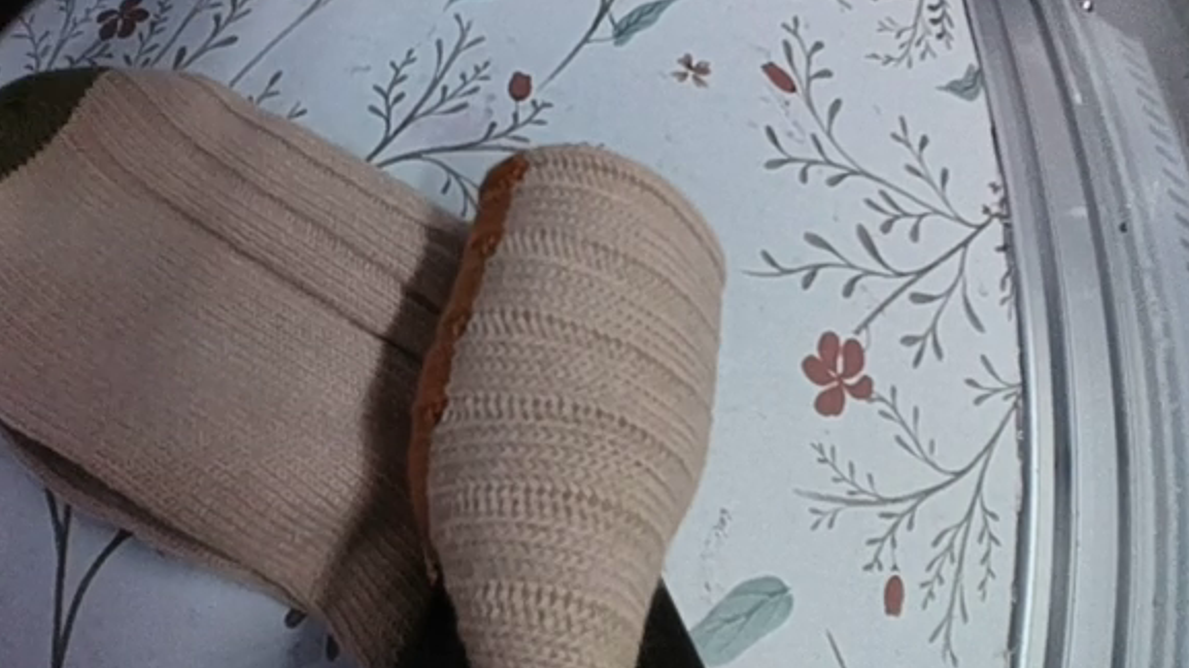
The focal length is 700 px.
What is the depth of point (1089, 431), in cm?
14.5
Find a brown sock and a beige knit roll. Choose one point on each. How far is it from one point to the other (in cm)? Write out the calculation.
Brown sock: pixel (186, 295), depth ~ 10.4 cm
Beige knit roll: pixel (580, 328), depth ~ 8.4 cm
Offset across the image ~ 6.3 cm
Depth offset = 10.4 - 8.4 = 2.0 cm
Total distance = sqrt(offset across the image**2 + depth offset**2) = sqrt(6.3**2 + 2.0**2) = 6.6 cm
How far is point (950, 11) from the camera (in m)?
0.21
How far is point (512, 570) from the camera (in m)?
0.07
